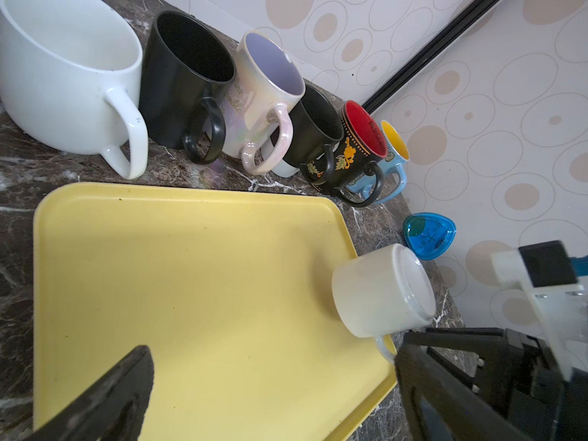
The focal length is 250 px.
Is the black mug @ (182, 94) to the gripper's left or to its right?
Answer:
left
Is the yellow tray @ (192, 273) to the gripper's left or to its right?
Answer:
left
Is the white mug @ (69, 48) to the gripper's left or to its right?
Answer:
left
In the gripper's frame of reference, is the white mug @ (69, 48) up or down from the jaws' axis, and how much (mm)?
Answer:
117 mm up
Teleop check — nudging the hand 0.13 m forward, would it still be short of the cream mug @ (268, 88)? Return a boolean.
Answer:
true
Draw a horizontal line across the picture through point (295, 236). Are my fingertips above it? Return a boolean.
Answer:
false
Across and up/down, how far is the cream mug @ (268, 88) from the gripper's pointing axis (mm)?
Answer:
5 mm left; 88 mm up
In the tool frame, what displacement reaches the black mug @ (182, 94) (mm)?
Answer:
84 mm left; 84 mm up; 193 mm forward
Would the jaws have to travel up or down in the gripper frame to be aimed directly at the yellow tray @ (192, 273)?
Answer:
down
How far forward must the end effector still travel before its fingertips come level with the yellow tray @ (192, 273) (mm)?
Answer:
approximately 132 mm
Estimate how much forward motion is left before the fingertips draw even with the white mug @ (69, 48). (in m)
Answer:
approximately 0.190 m
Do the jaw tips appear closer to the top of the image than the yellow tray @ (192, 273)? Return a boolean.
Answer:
false
